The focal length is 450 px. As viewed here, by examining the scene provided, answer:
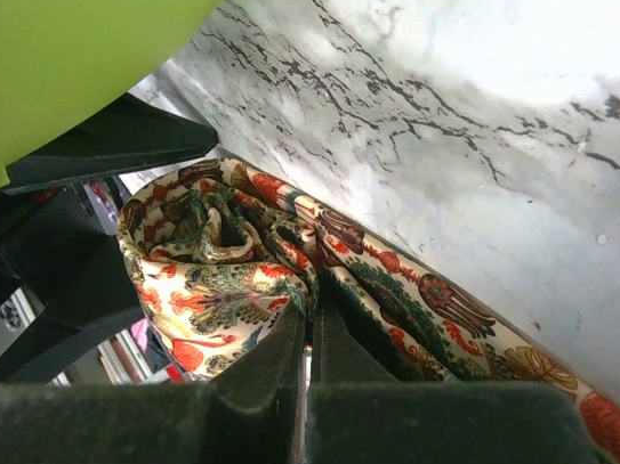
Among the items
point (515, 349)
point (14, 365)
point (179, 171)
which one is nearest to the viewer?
point (515, 349)

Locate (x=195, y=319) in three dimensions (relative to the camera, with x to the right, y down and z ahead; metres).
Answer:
(-0.034, 0.026, 0.136)

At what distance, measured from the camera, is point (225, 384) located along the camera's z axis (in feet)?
0.256

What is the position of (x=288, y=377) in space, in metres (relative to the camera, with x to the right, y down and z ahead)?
(-0.004, 0.027, 0.082)

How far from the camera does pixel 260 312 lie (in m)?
0.135

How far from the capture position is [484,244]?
0.274ft

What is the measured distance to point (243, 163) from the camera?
157mm

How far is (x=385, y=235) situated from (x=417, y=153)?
28 mm

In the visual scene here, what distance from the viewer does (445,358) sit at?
0.101m

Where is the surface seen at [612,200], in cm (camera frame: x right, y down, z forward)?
(4.2, -0.4, 5.9)

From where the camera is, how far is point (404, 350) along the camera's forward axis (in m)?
0.105

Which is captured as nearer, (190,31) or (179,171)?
(190,31)

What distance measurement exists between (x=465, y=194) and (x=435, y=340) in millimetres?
38

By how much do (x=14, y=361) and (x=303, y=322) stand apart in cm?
14.5

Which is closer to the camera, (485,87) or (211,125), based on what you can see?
(485,87)

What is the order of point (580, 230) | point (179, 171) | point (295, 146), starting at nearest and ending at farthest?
point (580, 230) < point (295, 146) < point (179, 171)

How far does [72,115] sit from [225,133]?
73 mm

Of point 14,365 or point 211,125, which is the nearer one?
point 211,125

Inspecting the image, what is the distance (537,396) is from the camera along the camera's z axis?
0.106 ft

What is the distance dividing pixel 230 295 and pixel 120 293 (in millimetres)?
100

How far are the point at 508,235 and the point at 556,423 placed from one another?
52 millimetres

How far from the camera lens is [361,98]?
93 millimetres

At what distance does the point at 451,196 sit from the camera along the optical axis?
8.5 centimetres
